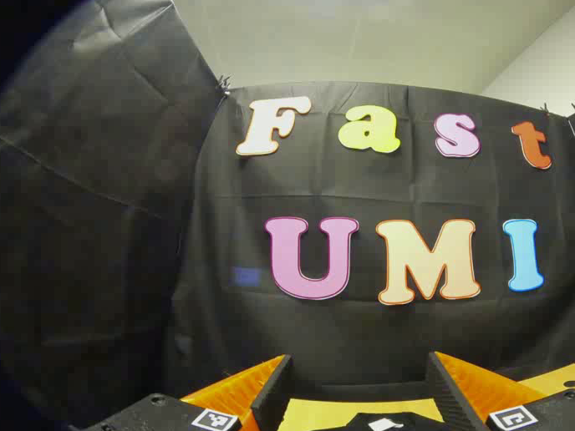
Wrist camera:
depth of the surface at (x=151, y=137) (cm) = 73
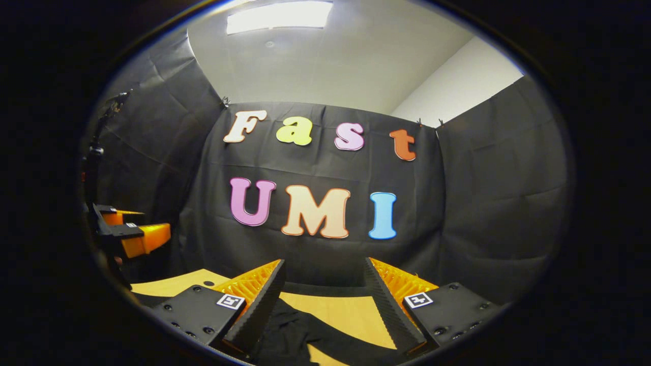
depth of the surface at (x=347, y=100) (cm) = 215
